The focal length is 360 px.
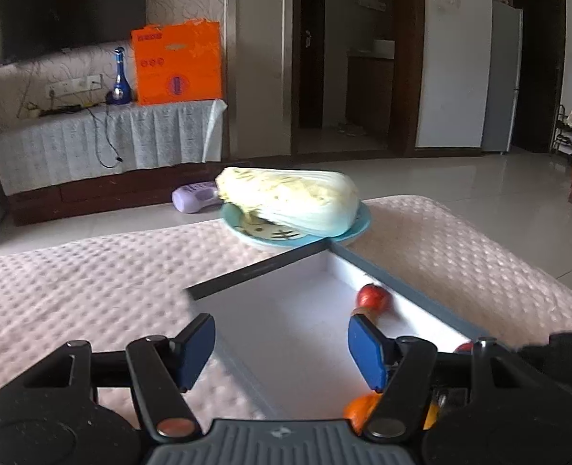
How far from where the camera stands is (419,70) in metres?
2.344

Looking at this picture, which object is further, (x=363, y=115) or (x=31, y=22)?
(x=363, y=115)

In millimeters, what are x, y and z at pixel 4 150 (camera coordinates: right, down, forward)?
(-1390, -412, 1324)

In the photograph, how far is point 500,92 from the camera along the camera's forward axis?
269.3cm

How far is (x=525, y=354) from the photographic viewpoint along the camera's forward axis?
160 mm

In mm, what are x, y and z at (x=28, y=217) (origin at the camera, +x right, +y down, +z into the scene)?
(-1357, -84, 1524)

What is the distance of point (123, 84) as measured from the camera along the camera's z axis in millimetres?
1645

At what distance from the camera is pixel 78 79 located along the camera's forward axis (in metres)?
1.657

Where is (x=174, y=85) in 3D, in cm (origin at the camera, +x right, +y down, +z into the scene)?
(-52.0, -69.4, 152.5)

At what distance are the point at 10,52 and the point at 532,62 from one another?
15.422 feet

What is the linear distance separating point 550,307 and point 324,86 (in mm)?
3433

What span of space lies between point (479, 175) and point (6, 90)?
3.326m

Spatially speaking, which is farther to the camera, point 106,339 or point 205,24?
point 205,24

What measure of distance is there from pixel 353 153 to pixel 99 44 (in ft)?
6.366

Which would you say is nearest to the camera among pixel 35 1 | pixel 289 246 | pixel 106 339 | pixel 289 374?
pixel 289 374

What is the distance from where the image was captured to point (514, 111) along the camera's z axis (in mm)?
2864

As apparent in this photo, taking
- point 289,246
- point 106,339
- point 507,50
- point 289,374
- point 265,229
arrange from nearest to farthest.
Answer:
point 289,374 < point 106,339 < point 289,246 < point 265,229 < point 507,50

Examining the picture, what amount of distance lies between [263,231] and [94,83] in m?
1.821

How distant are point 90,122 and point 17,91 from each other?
0.735 metres

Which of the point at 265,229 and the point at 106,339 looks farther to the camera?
the point at 265,229

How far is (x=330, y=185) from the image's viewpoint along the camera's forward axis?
1.469ft

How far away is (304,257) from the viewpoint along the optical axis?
387 millimetres

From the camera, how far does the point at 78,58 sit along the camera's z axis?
160.1cm
